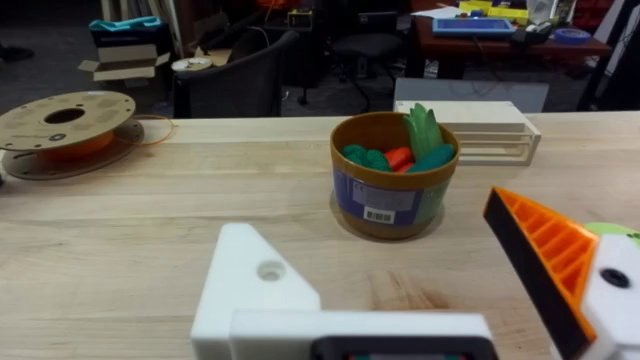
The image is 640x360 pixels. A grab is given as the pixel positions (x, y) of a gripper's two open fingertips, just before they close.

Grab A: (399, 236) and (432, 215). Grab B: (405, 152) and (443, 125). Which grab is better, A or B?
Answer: B

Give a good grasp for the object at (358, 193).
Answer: [[390, 170], [455, 202]]

